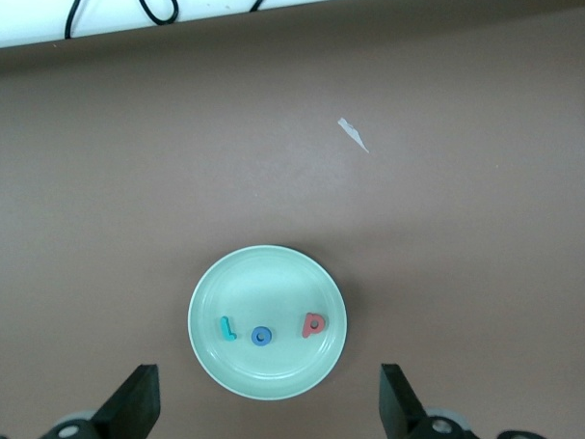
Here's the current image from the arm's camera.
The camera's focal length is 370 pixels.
the green plate @ (x=266, y=280) L/R: Left.
depth to the green plate @ (x=266, y=280): 48 cm.
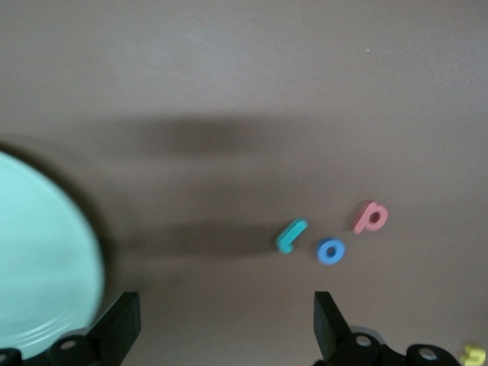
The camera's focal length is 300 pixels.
the green plate @ (x=38, y=258) L/R: Left.
depth to the green plate @ (x=38, y=258): 23 cm.
